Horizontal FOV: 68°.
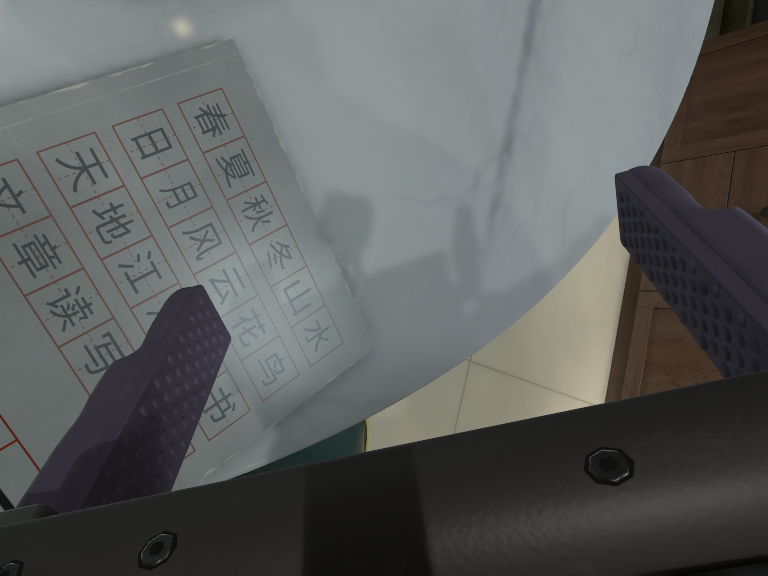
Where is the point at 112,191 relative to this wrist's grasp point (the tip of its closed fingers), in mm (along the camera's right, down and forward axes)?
(-127, -36, 99)

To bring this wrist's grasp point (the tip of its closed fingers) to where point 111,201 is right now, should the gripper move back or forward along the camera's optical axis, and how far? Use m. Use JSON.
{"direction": "forward", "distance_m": 0.099}

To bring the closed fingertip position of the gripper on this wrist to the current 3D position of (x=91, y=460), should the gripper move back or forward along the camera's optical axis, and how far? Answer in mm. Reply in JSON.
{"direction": "back", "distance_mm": 49}

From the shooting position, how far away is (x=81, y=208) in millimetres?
244

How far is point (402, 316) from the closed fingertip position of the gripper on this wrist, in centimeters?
21.4

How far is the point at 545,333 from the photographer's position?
5.500 ft

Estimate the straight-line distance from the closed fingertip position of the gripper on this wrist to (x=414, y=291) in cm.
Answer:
21.9

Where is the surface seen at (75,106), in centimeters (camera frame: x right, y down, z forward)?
(-13.3, -7.8, 24.3)

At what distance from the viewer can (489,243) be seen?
1.360 ft

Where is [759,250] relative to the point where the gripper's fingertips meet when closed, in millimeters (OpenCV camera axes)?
(59, 0, -55)

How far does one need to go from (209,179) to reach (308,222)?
0.058m

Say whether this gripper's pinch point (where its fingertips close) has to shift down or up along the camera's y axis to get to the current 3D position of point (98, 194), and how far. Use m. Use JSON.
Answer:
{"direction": "up", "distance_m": 0.034}

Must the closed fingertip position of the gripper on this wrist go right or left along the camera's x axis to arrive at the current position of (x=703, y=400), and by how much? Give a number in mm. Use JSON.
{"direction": "right", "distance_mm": 28}

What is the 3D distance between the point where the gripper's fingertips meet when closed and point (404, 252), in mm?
214

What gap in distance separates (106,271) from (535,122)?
33.7 centimetres

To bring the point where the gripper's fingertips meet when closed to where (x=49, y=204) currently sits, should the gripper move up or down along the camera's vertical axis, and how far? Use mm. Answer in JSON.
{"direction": "up", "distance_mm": 28}

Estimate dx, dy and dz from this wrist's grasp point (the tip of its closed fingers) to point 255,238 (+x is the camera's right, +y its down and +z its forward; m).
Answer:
(-0.073, -0.019, 0.141)

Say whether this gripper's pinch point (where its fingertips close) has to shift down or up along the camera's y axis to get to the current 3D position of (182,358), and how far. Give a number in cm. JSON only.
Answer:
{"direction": "down", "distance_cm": 2.4}

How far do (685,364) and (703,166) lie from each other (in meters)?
0.651

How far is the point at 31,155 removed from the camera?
0.765 ft
